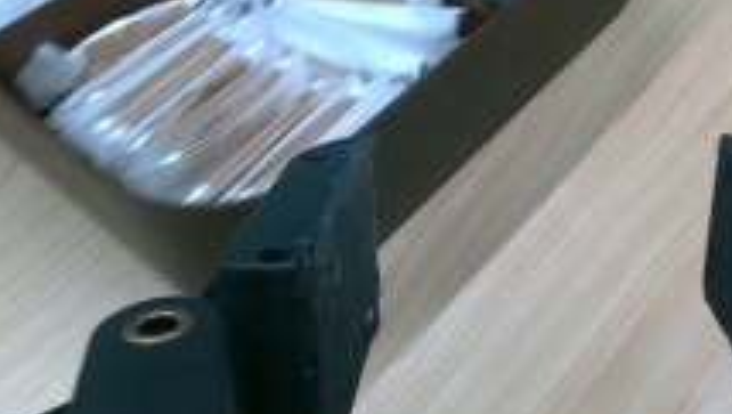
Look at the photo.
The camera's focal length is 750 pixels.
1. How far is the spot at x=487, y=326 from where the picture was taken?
23.9 centimetres
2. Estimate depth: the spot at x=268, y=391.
8.3 centimetres
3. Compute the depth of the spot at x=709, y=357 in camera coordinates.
22.4 centimetres
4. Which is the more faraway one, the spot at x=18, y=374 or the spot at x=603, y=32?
the spot at x=603, y=32
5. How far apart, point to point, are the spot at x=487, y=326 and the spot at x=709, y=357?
7.3 centimetres
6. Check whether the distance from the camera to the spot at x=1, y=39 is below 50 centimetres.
yes
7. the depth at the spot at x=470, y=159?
27.8 centimetres
